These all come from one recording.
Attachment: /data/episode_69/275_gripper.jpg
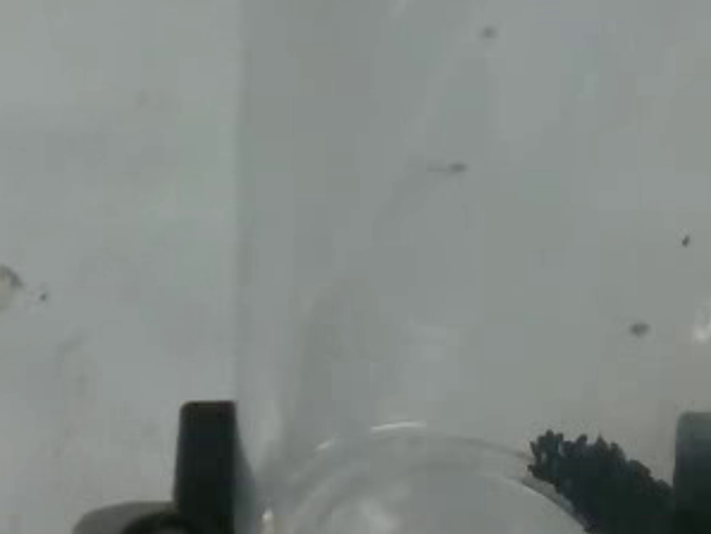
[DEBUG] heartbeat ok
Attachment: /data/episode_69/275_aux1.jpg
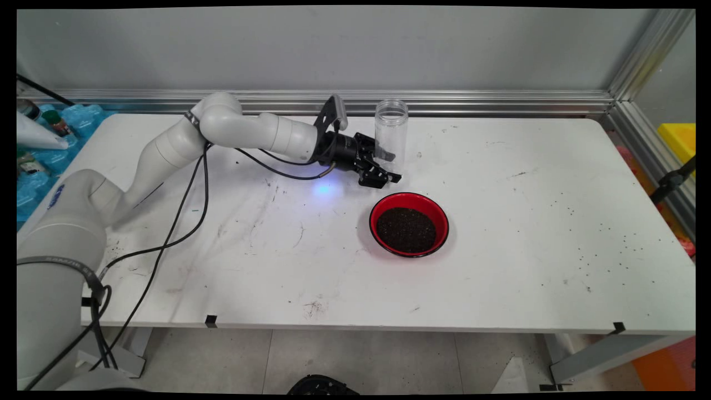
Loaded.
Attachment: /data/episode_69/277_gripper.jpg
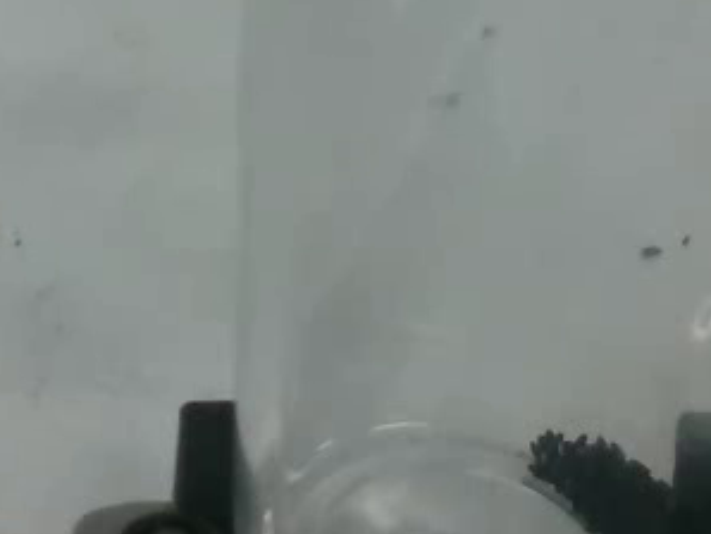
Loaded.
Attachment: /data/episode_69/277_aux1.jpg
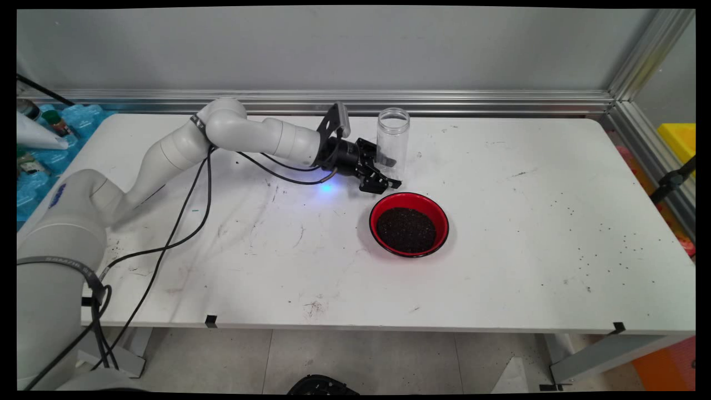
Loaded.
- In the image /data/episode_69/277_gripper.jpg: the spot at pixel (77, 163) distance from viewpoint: 11 inches.
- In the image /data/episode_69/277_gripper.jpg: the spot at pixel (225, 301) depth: 10 inches.
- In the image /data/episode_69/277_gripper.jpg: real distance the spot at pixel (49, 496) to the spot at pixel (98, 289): 2 inches.
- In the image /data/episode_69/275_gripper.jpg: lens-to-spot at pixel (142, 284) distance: 11 inches.
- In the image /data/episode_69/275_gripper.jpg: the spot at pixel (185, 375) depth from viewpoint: 11 inches.
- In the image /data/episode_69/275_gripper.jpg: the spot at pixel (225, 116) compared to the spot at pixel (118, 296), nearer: The spot at pixel (118, 296).
